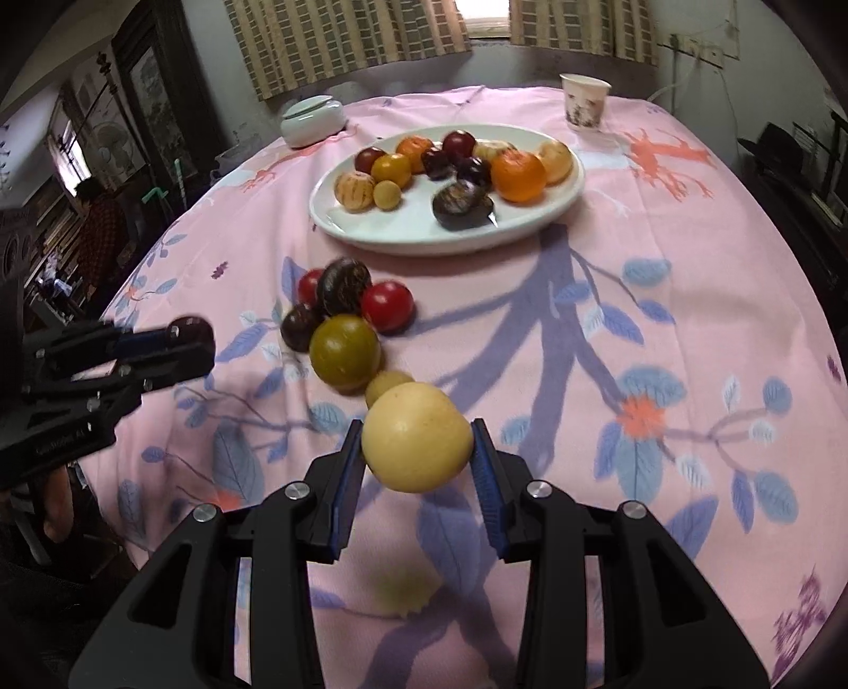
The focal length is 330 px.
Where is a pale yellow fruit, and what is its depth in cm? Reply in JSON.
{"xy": [416, 436], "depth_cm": 9.7}
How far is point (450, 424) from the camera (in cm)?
10.0
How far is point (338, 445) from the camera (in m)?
0.16
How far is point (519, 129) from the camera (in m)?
0.30
